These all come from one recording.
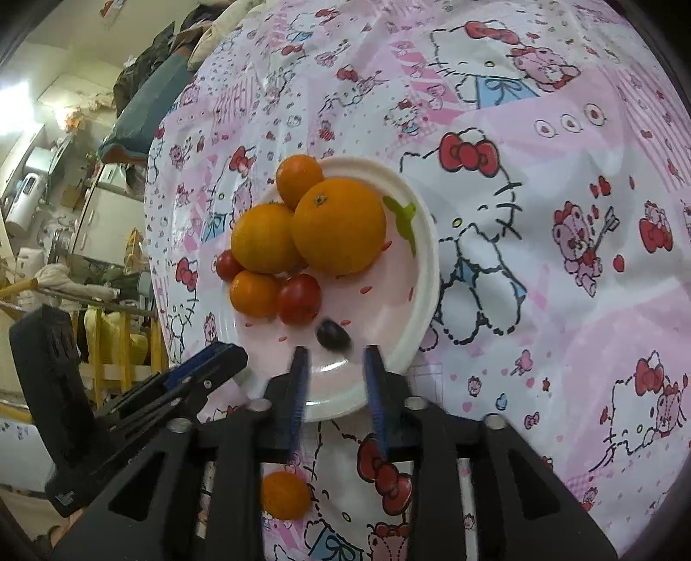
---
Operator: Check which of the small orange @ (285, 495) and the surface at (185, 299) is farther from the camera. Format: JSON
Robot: {"value": "surface at (185, 299)"}
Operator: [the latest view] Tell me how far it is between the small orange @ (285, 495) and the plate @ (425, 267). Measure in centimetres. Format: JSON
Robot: {"value_cm": 18.9}
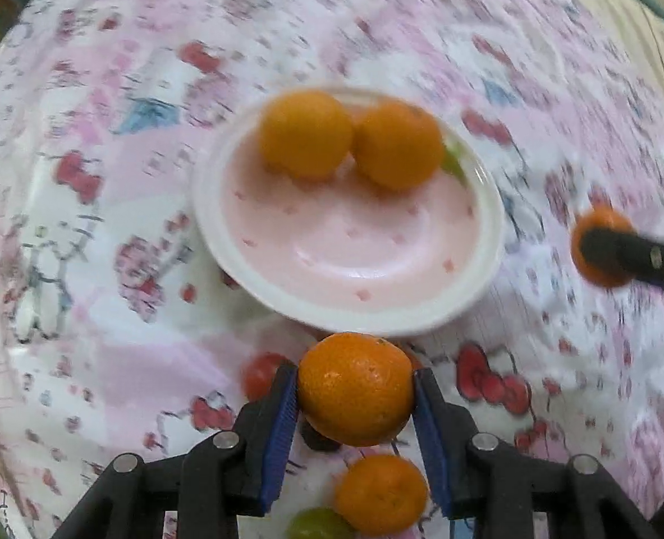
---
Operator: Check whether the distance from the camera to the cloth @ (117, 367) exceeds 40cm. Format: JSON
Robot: {"value": false}
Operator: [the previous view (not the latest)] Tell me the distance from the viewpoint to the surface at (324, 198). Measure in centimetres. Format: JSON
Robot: {"value_cm": 15.0}
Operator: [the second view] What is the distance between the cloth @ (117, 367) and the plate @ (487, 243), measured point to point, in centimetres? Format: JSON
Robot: {"value_cm": 23.0}
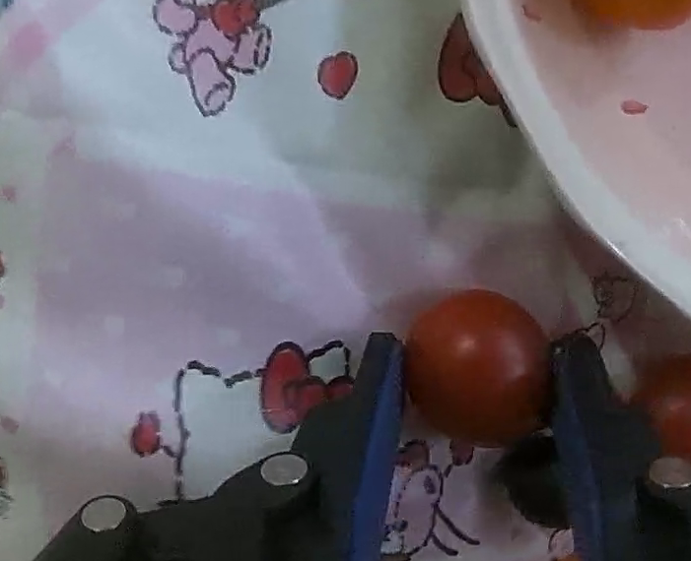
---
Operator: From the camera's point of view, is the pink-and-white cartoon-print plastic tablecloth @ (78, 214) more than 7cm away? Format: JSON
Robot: {"value": true}
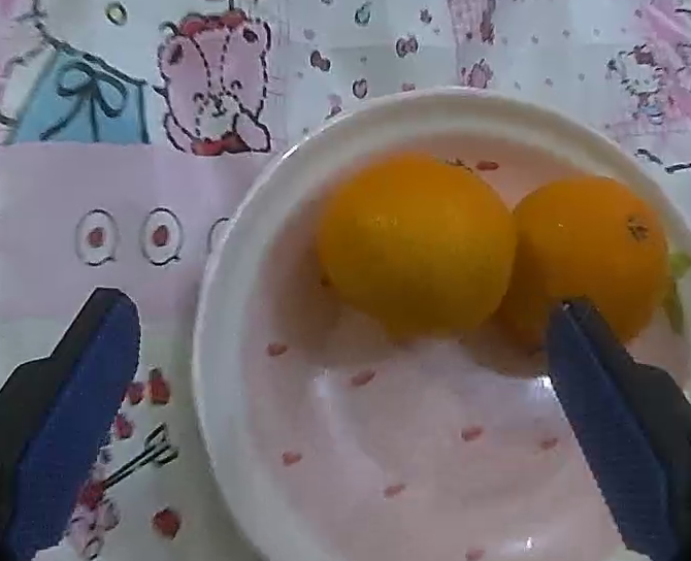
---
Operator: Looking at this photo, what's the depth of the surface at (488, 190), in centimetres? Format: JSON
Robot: {"value_cm": 19.0}
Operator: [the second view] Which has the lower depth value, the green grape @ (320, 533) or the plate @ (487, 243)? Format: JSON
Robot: {"value": "green grape"}
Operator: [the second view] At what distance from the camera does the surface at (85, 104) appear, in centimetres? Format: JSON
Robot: {"value_cm": 20.9}
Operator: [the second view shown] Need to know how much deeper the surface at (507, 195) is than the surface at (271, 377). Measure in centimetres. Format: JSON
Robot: {"value_cm": 7.4}
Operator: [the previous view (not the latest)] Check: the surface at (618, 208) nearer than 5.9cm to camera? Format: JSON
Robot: {"value": false}
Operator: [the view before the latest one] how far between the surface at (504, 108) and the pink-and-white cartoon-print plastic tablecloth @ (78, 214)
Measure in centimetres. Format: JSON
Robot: {"value_cm": 9.5}
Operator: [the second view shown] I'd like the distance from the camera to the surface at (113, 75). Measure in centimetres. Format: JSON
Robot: {"value_cm": 23.4}
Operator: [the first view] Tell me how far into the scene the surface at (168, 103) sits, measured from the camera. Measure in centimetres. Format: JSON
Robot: {"value_cm": 40.7}
